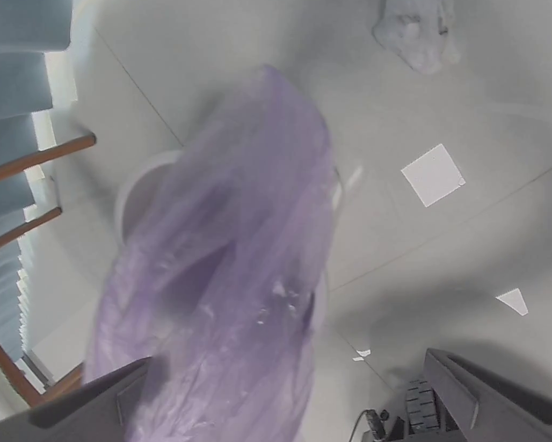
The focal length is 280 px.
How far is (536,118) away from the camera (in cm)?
26.8

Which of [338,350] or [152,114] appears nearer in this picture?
[152,114]

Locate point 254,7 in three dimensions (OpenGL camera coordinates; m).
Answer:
(-0.038, 0.318, -0.356)

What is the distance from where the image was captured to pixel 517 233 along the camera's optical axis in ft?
1.099

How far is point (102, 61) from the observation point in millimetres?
497

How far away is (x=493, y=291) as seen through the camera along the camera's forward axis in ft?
1.260

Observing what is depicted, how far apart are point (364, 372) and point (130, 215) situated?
1.882 feet

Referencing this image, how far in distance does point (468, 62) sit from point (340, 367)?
24.94 inches

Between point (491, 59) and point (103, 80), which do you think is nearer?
point (491, 59)

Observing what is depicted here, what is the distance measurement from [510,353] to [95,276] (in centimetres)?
115.1

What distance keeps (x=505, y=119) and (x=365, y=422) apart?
78.0 centimetres

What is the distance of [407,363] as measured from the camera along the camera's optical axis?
0.511 metres

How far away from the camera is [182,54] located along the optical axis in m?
0.428

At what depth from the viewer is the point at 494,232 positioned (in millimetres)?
350

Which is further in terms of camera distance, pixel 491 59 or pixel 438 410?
pixel 438 410

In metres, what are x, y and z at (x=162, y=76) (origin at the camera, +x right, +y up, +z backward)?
(-0.210, 0.262, -0.458)

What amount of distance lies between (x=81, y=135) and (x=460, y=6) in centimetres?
79.6

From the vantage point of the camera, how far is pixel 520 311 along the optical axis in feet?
1.232

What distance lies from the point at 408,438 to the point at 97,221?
34.98 inches

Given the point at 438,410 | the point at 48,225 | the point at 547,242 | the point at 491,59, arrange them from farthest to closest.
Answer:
the point at 48,225 > the point at 438,410 > the point at 547,242 > the point at 491,59

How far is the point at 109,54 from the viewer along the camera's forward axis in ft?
1.585

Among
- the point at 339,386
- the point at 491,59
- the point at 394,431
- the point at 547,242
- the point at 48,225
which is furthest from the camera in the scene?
the point at 48,225

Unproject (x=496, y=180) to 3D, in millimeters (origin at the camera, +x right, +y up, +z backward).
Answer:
(313, 60, -323)
